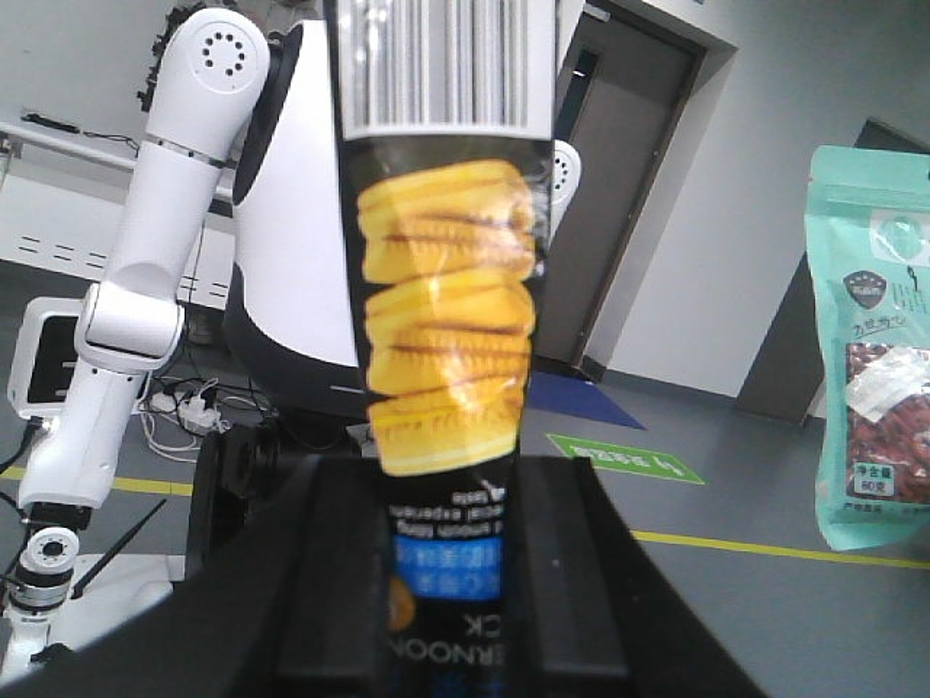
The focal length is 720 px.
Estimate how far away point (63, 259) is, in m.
2.203
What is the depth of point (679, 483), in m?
3.227
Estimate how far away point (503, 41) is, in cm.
8.6
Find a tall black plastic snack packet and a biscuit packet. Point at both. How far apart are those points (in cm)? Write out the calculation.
Tall black plastic snack packet: at (443, 86), depth ≈ 8.4 cm
Biscuit packet: at (866, 221), depth ≈ 33.8 cm
Offset across the image ≈ 19.5 cm
Depth offset = 33.8 - 8.4 = 25.4 cm
Distance = √(offset across the image² + depth offset²) = √(19.5² + 25.4²) = 32.0 cm
